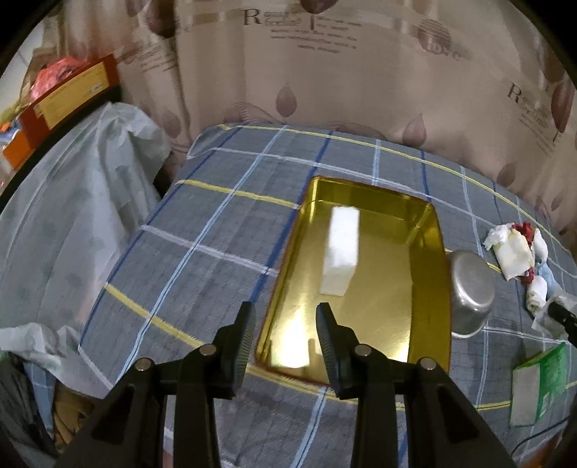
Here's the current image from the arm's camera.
In the comparison between point (251, 368) and point (321, 85), the closer to the camera is point (251, 368).
Between point (233, 309) and point (307, 86), the greater distance from the camera belongs to point (307, 86).
The z-distance from the camera to point (226, 409) is 16.3 cm.
The camera sees point (413, 176) at a depth of 34.8 cm.
The z-distance from the camera to point (326, 219) is 29.1 cm.
Going straight from point (307, 86) to point (233, 309) covers 43.3 cm.
